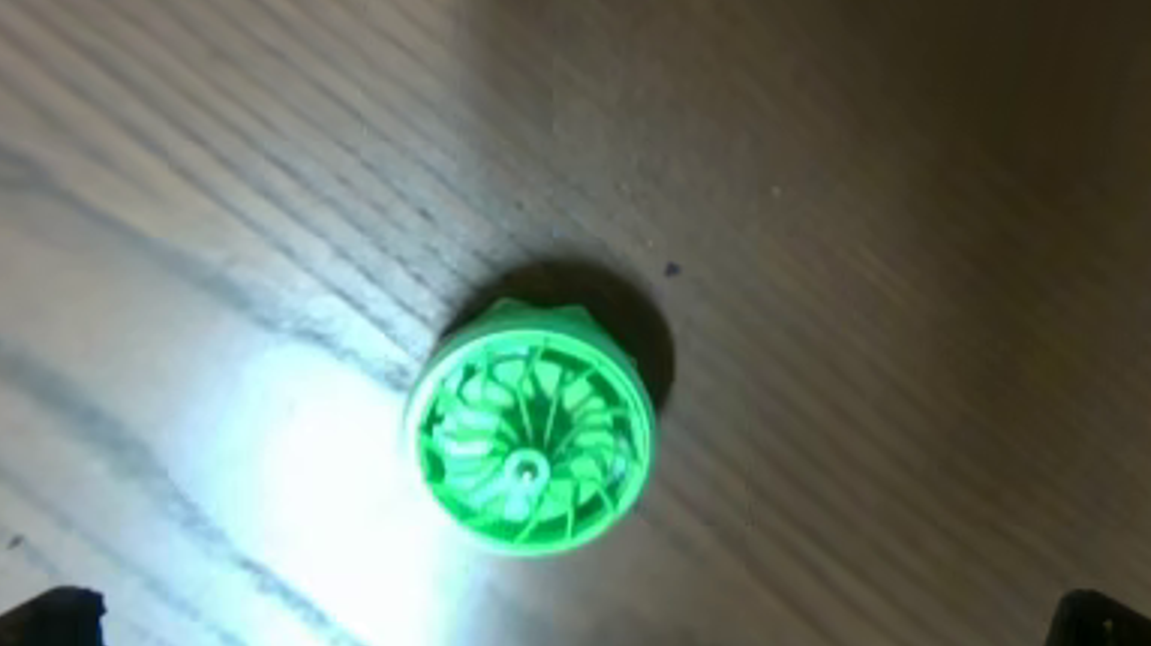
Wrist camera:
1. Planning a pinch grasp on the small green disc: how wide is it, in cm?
5.0 cm
